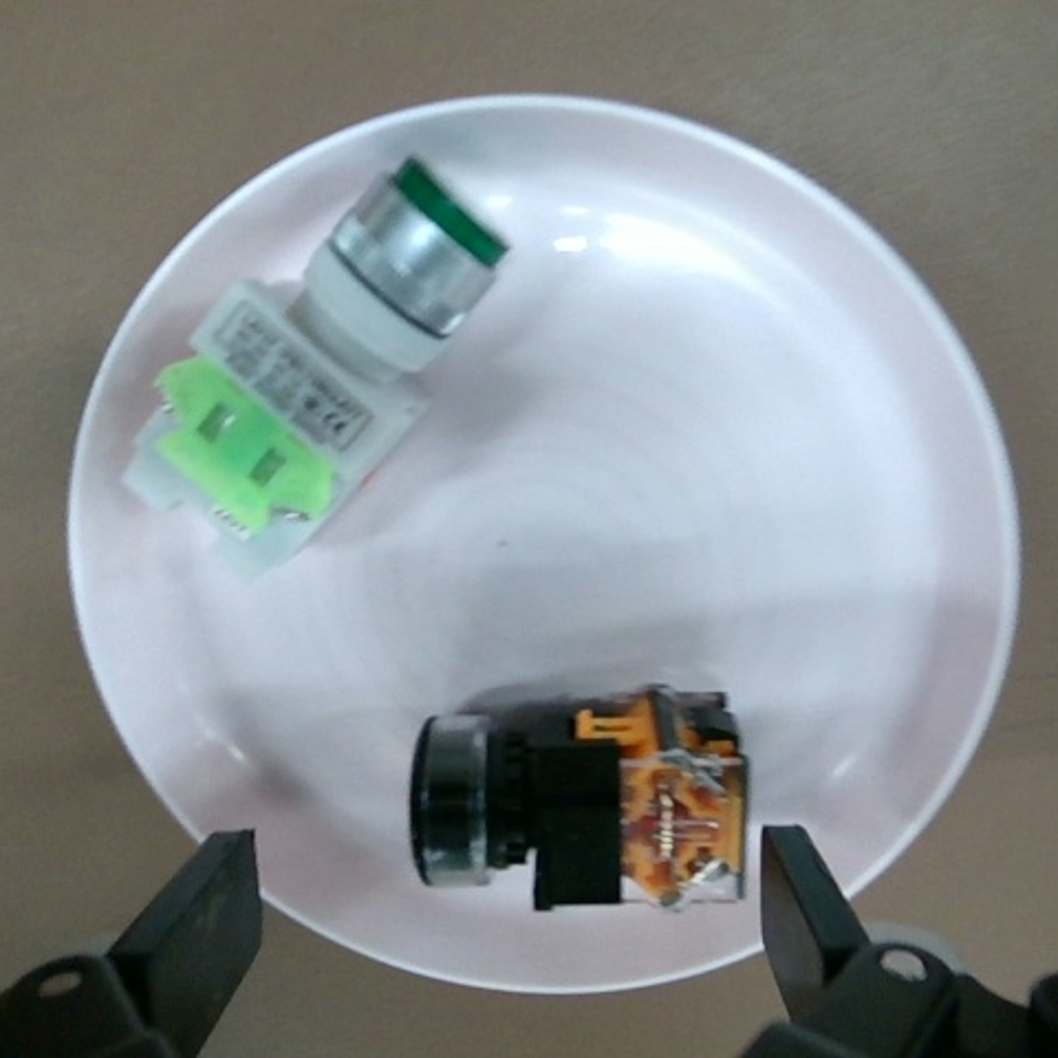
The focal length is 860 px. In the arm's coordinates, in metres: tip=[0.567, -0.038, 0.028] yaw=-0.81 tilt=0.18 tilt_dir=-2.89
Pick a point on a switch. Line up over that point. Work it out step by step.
Switch: at (583, 805)
Spot straight below the gripper: (513, 818)
Gap right in the image ~ 0.013 m
Gap up in the image ~ 0.004 m
Image right, in the arm's axes = (cos(yaw), sin(yaw)) = (cos(-0.81), sin(-0.81)) = (0.689, -0.724)
Image up, in the arm's axes = (-sin(yaw), cos(yaw)) = (0.724, 0.689)
Move = gap right * image right + gap up * image up = 0.013 * (0.689, -0.724) + 0.004 * (0.724, 0.689) = (0.012, -0.007) m
Goal = tip + move = (0.567, -0.038) + (0.012, -0.007) = (0.579, -0.045) m
Distance to move = sqrt(0.012**2 + (-0.007)**2) = 0.014 m
Lined up before the move (within 0.02 m)? 0.014 < 0.02, so yes
